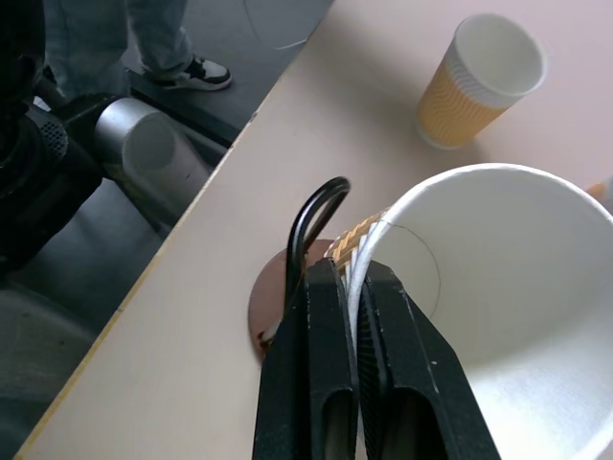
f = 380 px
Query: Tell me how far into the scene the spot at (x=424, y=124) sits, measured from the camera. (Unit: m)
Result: 0.316m
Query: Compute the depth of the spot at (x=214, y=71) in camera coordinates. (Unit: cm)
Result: 105.8cm
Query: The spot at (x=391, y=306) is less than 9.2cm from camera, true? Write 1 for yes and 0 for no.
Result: 1
